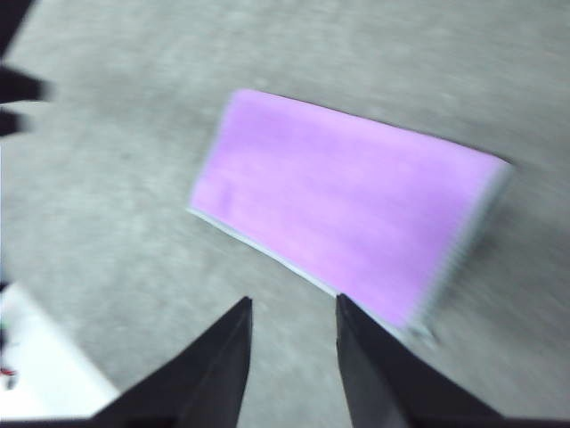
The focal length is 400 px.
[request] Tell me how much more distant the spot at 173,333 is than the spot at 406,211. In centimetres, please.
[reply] 7.6 centimeters
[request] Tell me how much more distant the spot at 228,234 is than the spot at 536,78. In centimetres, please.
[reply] 8.5 centimeters
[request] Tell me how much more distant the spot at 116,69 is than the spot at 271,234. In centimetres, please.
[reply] 19.6 centimeters
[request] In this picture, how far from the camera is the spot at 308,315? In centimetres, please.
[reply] 28.5 centimeters
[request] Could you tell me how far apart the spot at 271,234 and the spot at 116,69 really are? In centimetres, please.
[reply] 34.4 centimeters
